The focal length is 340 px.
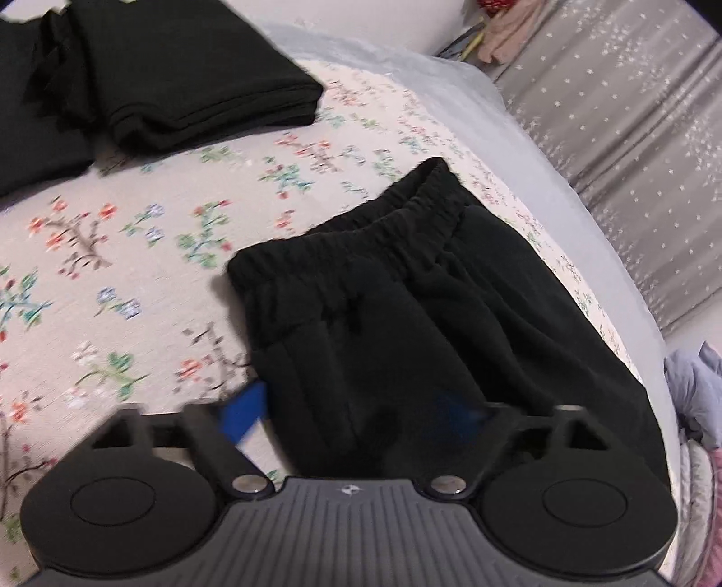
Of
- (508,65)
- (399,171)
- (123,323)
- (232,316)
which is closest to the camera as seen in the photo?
(123,323)

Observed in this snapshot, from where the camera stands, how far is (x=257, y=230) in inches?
7.59

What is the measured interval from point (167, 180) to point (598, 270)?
812 millimetres

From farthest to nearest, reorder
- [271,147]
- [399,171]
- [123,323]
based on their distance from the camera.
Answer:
[399,171] → [271,147] → [123,323]

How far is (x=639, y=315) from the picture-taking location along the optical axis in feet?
2.428

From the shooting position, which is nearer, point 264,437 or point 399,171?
point 264,437

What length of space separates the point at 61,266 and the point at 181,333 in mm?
75

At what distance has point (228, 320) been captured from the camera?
0.156 meters

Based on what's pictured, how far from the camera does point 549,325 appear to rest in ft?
0.868

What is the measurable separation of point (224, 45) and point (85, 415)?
302mm

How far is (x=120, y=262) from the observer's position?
0.453ft

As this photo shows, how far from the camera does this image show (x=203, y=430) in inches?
3.11

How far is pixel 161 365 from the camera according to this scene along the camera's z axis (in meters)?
0.130

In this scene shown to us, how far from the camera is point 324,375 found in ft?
0.481

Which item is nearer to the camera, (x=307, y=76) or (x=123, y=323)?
(x=123, y=323)

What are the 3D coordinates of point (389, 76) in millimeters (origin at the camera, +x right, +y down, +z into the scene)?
(68, -397, 476)

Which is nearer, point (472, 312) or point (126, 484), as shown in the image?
point (126, 484)

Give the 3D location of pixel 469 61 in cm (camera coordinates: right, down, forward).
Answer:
(76.5, -158.8, 162.9)

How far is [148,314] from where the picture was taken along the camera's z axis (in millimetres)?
136

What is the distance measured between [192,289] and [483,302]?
0.178m

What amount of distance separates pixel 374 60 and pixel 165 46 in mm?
460

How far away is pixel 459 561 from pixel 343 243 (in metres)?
0.166

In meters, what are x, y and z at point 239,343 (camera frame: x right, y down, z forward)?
(-0.052, 0.016, 0.155)
